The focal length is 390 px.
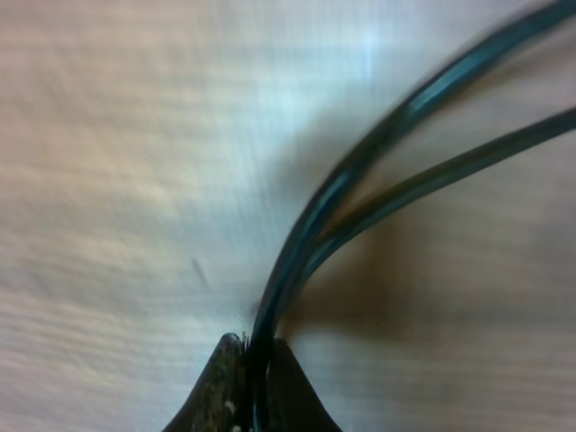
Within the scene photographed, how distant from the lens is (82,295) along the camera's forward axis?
11.8cm

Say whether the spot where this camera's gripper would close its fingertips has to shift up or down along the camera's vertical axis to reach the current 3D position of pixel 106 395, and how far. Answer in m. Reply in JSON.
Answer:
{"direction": "down", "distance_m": 0.024}

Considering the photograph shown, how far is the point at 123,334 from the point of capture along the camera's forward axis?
118 millimetres

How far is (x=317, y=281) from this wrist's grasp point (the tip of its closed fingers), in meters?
0.026

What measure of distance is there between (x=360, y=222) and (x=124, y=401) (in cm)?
9.4

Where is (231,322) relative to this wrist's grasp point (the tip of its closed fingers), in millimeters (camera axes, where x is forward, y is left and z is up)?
(19, 11, 3)

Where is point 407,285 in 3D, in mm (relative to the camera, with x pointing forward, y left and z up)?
(106, -32, -18)

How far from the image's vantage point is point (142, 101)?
0.107m

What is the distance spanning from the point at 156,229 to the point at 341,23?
7.5cm

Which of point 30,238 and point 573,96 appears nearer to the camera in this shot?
point 573,96

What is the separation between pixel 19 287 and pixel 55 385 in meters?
0.035

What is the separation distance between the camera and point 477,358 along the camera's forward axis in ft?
0.350

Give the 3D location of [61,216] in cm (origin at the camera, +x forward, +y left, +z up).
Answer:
(11.5, 7.0, 0.0)

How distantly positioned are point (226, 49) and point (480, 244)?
8.4cm

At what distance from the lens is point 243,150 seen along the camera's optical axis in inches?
4.18

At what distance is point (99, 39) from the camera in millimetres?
106

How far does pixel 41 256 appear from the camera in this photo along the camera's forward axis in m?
0.118

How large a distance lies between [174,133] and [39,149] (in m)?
0.044

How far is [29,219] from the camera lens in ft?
0.383

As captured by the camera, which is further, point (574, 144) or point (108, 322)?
point (108, 322)

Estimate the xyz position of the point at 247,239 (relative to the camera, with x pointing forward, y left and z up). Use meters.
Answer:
(0.109, 0.011, -0.007)

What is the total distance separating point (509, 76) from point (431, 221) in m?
0.039

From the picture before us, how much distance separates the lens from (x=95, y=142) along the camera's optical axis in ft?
0.363

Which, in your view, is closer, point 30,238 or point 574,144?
point 574,144

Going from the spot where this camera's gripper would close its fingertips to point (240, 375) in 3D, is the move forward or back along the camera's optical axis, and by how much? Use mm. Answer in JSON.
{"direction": "back", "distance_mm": 22}
